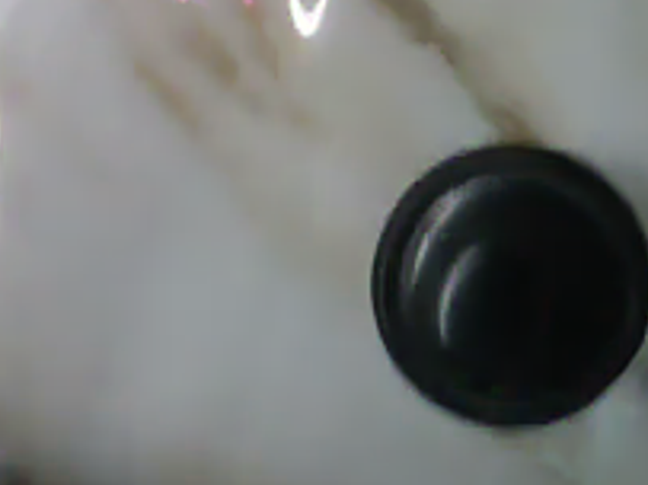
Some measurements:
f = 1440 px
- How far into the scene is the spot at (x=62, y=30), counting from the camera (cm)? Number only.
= 43.9
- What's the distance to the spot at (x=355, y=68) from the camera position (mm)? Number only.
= 424
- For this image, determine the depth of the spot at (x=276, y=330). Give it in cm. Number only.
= 44.2
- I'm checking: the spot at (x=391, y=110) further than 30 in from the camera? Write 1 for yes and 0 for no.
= 0
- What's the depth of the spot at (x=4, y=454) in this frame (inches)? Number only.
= 18.0
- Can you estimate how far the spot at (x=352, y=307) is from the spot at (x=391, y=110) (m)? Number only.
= 0.060
